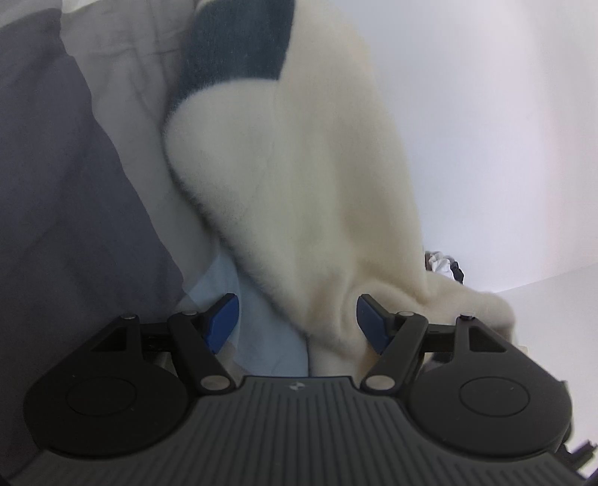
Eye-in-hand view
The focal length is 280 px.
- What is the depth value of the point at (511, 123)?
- Approximately 81.4 cm.
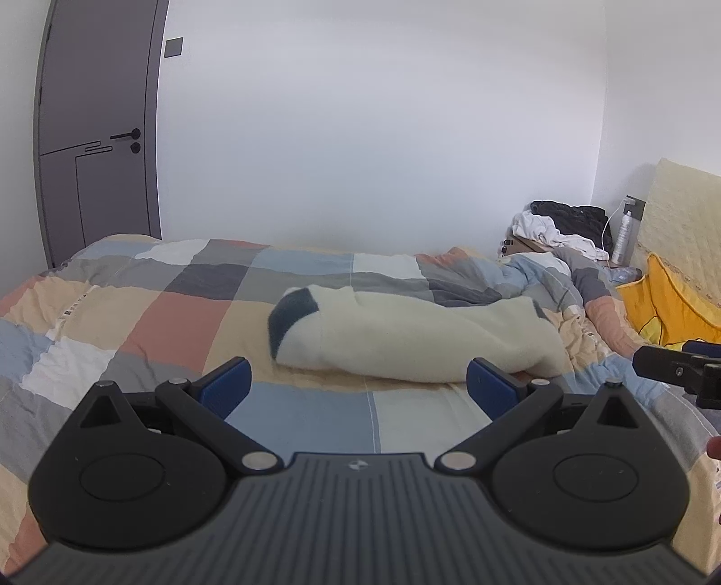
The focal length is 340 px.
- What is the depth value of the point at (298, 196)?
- Approximately 133.3 cm.
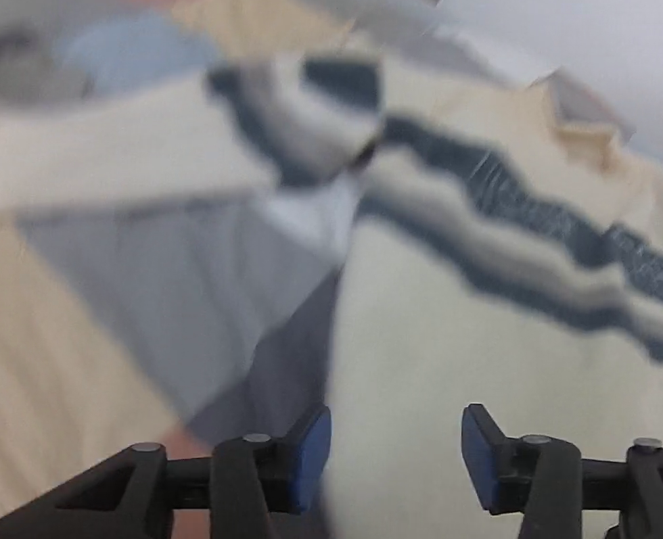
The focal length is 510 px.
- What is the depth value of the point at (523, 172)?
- Approximately 46.6 cm.
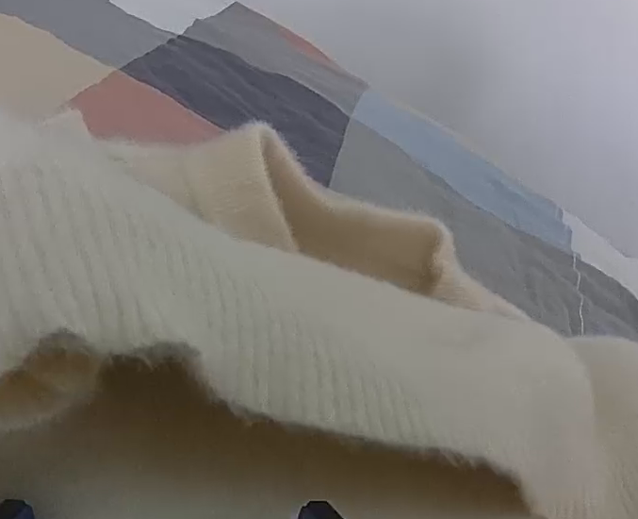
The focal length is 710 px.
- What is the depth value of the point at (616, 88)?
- Approximately 114.3 cm.
